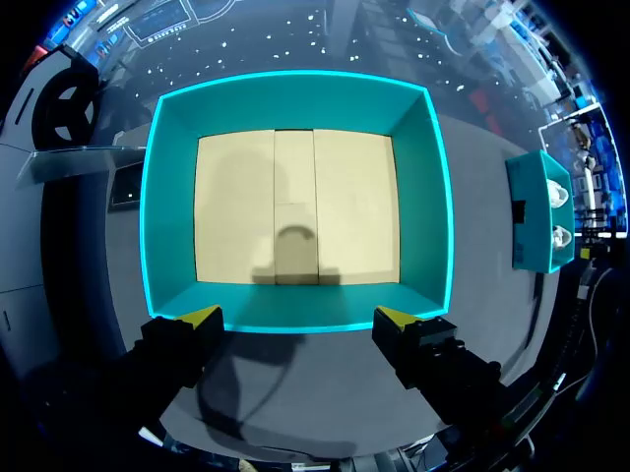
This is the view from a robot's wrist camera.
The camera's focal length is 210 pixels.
From where the picture was taken, point (x=204, y=88) is about one hundred ninety-three millimetres away.
The distance separating point (x=304, y=307) and point (x=271, y=309) is roughly forty-one millimetres.
Point (x=400, y=235) lies at a distance from point (x=258, y=366) of about three hundred fifty-seven millimetres.
Along the camera's viewing axis, point (x=400, y=235) is three hundred thirty-four millimetres out.
The camera's distance to point (x=380, y=169) comes out to three hundred thirty-one millimetres.
